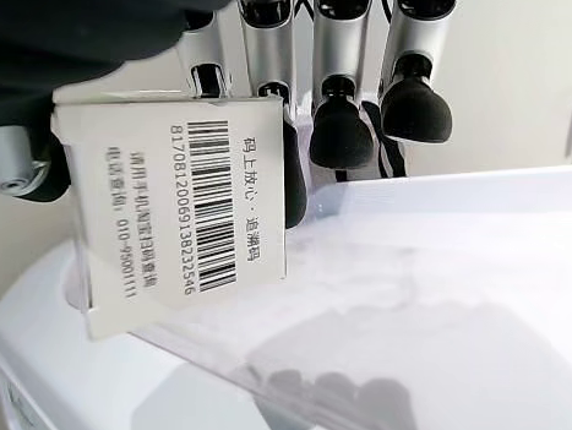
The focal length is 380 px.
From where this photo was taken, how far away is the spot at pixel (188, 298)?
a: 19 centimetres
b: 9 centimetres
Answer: b
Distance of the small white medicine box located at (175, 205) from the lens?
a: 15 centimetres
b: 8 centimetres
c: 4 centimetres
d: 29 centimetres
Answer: b
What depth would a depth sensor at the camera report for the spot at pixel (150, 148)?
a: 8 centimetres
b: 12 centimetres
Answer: a
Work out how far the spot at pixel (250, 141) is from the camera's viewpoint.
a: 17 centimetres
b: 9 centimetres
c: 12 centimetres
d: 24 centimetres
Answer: b
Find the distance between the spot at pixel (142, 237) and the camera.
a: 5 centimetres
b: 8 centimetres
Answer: b
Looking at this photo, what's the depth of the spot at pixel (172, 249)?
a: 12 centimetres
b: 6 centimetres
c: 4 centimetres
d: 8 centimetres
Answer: d
